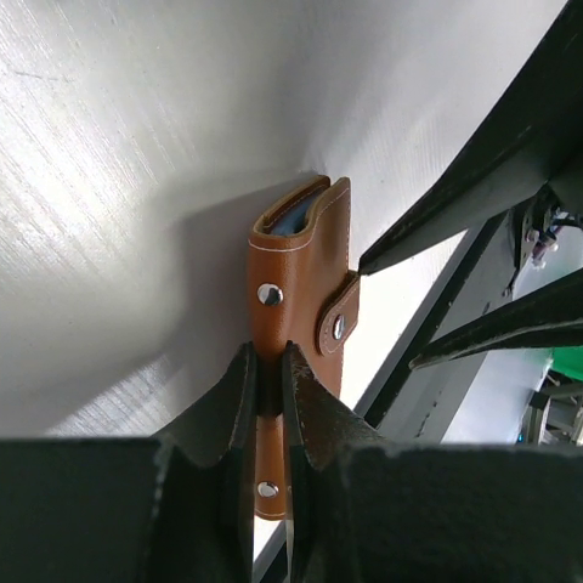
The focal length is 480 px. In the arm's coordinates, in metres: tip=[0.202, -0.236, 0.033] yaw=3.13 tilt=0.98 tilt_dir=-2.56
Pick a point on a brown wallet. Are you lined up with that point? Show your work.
Brown wallet: pixel (301, 284)
Spot straight below the gripper: (226, 335)
Error right in the image ~ 0.001 m
Error up in the image ~ 0.025 m
Image right, in the arm's axes = (cos(yaw), sin(yaw)) = (cos(3.13), sin(3.13)) = (-1.000, 0.012)
Image up, in the arm's axes = (-sin(yaw), cos(yaw)) = (-0.012, -1.000)
Move = error right * image right + error up * image up = 0.001 * (-1.000, 0.012) + 0.025 * (-0.012, -1.000) = (-0.001, -0.025) m
Goal = tip + move = (0.202, -0.236) + (-0.001, -0.025) = (0.201, -0.261) m
Distance to move = sqrt((-0.001)**2 + (-0.025)**2) = 0.025 m
Lined up (within 0.02 m)? 0.025 >= 0.02, so no
